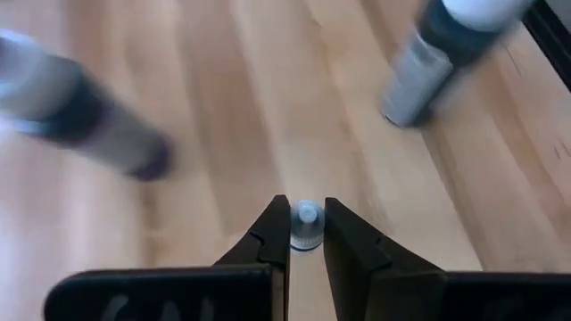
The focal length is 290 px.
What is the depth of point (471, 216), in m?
0.16
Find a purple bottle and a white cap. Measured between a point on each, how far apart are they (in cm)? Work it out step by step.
Purple bottle: at (58, 107), depth ≈ 10.6 cm
White cap: at (37, 79), depth ≈ 9.7 cm
Gap across the image ≈ 0.8 cm
Depth gap = 10.6 − 9.7 = 0.9 cm
Straight-line distance = √(gap across the image² + depth gap²) = √(0.8² + 0.9²) = 1.2 cm
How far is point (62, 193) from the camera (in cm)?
18.1
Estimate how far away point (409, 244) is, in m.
0.15
